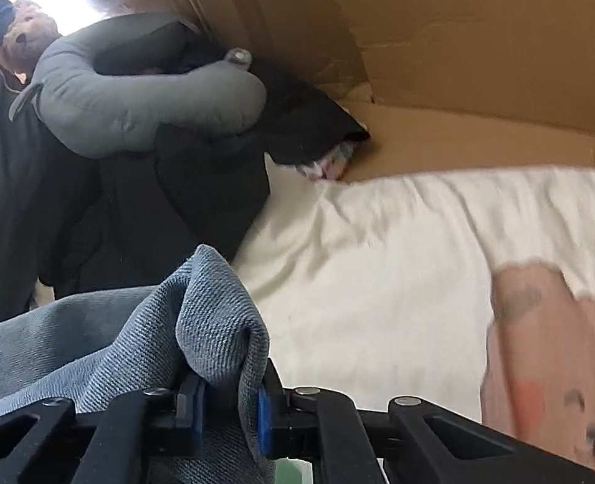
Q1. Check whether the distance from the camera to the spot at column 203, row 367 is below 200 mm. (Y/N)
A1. Y

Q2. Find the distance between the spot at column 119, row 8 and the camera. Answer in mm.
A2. 558 mm, roughly.

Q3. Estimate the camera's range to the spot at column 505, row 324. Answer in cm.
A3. Somewhere near 28.4 cm.

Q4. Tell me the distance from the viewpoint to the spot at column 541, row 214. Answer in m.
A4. 0.328 m or so.

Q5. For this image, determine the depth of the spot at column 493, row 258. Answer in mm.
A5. Somewhere near 321 mm.

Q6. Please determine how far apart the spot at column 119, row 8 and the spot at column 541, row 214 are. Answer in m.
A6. Around 0.573 m, point to point.

